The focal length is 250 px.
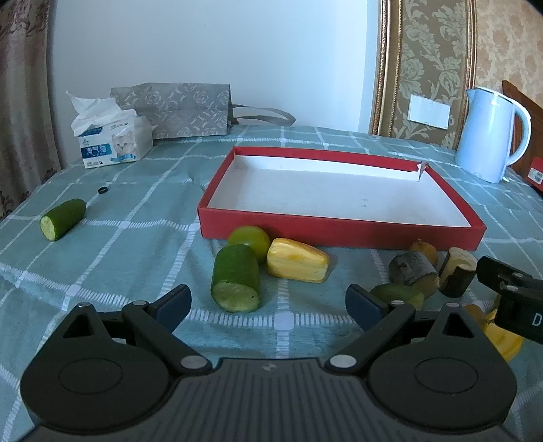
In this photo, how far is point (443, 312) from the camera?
7.6 centimetres

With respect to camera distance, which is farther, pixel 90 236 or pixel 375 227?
pixel 90 236

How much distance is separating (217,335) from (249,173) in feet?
0.838

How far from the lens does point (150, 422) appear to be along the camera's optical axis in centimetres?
3.6

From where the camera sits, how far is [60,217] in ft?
0.726

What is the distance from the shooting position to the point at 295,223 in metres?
0.218

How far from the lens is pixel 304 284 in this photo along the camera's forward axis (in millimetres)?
196

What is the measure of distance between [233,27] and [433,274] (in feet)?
2.773

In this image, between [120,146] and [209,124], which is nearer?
[120,146]

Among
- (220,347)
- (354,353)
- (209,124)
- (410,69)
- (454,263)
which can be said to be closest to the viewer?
(354,353)

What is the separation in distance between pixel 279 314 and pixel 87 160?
47.1cm

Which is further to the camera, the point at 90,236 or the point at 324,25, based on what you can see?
the point at 324,25

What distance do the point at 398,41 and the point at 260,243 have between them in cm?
78.1

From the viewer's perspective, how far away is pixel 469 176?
46.0 centimetres

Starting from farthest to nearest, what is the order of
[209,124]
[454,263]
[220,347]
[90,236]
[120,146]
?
[209,124]
[120,146]
[90,236]
[454,263]
[220,347]

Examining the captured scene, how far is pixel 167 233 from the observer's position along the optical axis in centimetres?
24.4

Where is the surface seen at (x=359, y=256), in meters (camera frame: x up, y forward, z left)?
(-0.027, 0.225, -0.084)

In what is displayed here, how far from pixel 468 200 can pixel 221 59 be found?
0.780 m

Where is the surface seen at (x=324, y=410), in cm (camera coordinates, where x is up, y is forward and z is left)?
(-3.9, 4.3, -1.2)

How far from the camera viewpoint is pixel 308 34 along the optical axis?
633mm

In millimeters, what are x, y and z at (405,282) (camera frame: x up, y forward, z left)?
(-42, 169, -103)

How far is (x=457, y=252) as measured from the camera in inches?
7.07
